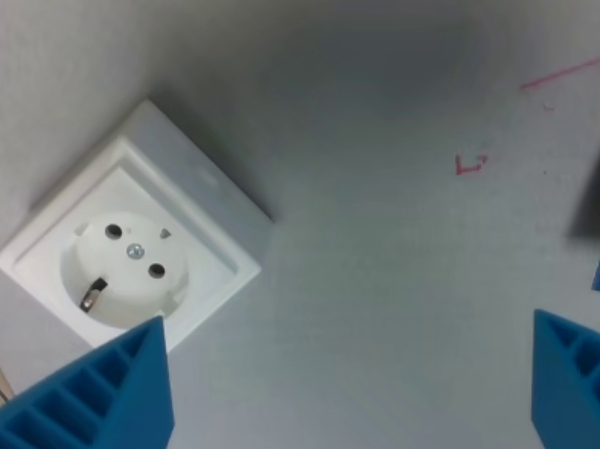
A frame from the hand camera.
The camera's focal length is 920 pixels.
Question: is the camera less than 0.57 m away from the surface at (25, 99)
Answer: yes

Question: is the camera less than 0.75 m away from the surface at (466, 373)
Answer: yes

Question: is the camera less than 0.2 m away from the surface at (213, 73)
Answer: no

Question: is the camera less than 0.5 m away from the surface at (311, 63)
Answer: yes

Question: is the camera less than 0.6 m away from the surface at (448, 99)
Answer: yes

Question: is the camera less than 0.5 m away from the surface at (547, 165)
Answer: yes

